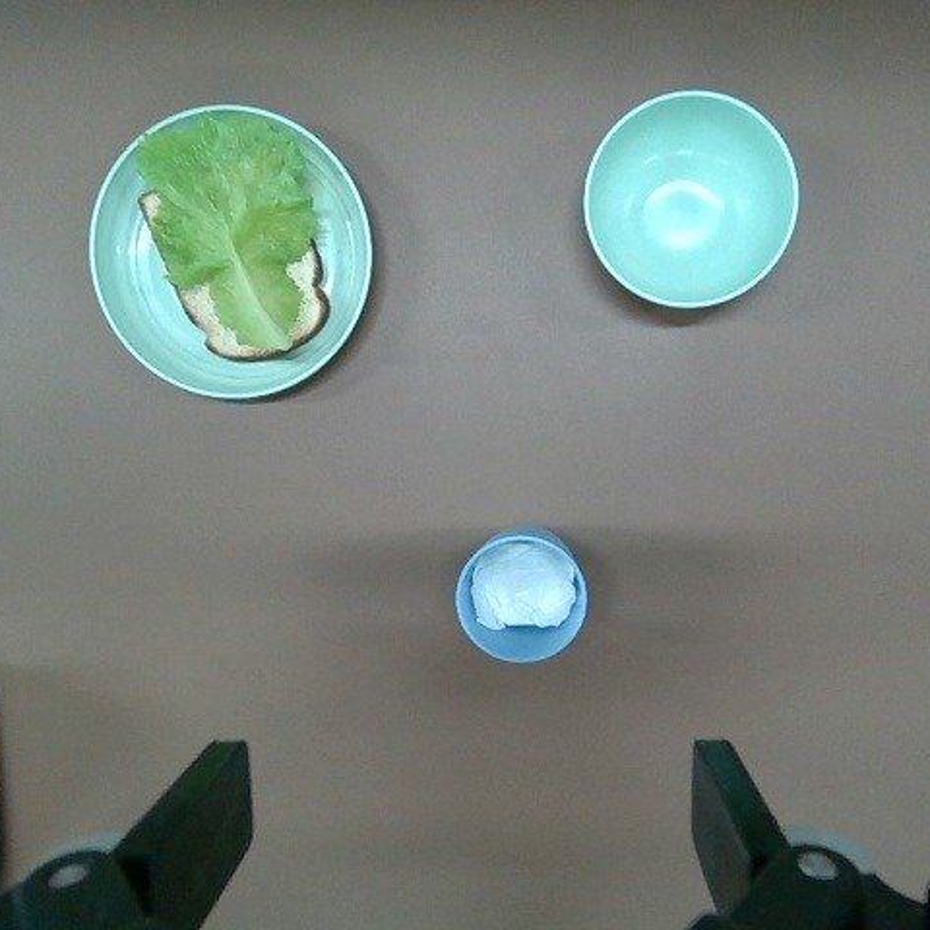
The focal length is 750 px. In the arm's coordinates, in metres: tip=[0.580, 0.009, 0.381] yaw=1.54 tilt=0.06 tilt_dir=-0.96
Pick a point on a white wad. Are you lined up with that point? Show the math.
White wad: at (524, 584)
Spot straight below the gripper: (533, 493)
Gap right in the picture ≈ -0.004 m
Gap up in the picture ≈ -0.052 m
Picture right, in the arm's axes = (cos(yaw), sin(yaw)) = (cos(1.54), sin(1.54)) = (0.031, 1.000)
Picture up, in the arm's axes = (-sin(yaw), cos(yaw)) = (-1.000, 0.031)
Move = gap right * picture right + gap up * picture up = -0.004 * (0.031, 1.000) + (-0.052) * (-1.000, 0.031) = (0.052, -0.006) m
New position = tip + move = (0.580, 0.009) + (0.052, -0.006) = (0.632, 0.003) m
Distance to move = sqrt(0.052^2 + (-0.006)^2) = 0.052 m
Lined up (within 0.02 m)? 0.052 >= 0.02, so no
